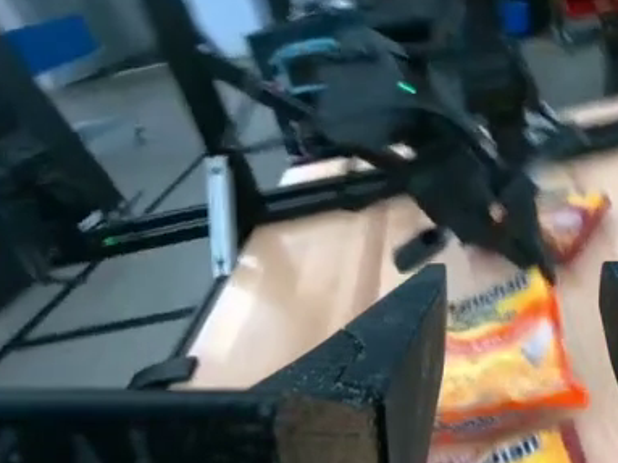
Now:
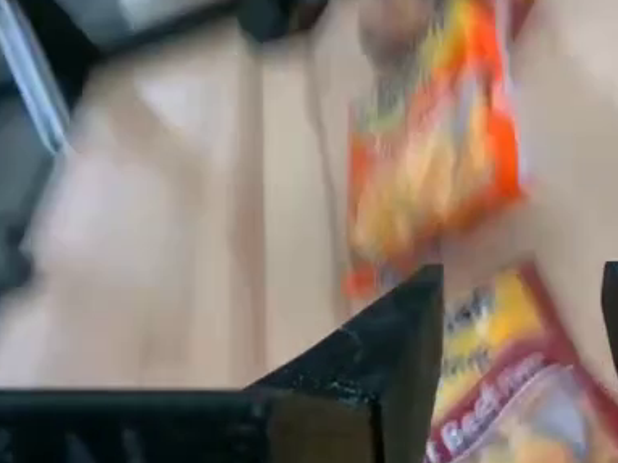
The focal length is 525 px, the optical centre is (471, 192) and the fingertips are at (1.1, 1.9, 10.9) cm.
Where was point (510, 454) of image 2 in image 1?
out of view
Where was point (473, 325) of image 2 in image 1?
[522, 458]
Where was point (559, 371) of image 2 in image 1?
out of view
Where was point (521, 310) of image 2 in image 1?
[560, 456]
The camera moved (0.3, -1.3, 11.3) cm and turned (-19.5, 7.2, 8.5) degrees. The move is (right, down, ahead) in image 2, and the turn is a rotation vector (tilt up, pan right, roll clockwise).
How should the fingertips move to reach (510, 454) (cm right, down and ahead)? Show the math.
In image 1: out of view, so can't triangulate
Depth by eye: about 19.8 cm
Right of the camera = (x - centre x) * depth / focal length = (510 - 471) * 19.8 / 525 = 1.5 cm
Down from the camera = (y - centre y) * depth / focal length = (454 - 192) * 19.8 / 525 = 9.9 cm
Offset = (right, down, depth) - fingertips = (1.5, 9.9, 19.8) - (1.1, 1.9, 10.9) = (0.4, 8.0, 8.9) cm
Is that point where the fingertips would close? no
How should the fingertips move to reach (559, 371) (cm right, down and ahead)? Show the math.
In image 1: out of view, so can't triangulate
Depth by eye: about 20.9 cm
Right of the camera = (x - centre x) * depth / focal length = (559 - 471) * 20.9 / 525 = 3.5 cm
Down from the camera = (y - centre y) * depth / focal length = (371 - 192) * 20.9 / 525 = 7.1 cm
Offset = (right, down, depth) - fingertips = (3.5, 7.1, 20.9) - (1.1, 1.9, 10.9) = (2.4, 5.2, 10.0) cm
Is that point where the fingertips would close? no
